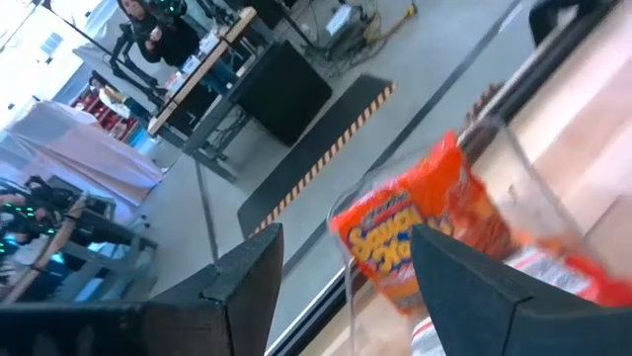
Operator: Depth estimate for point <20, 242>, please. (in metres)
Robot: Approx. 2.62 m
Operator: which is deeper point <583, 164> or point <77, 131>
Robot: Point <77, 131>
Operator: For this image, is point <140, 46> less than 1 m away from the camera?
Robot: Nope
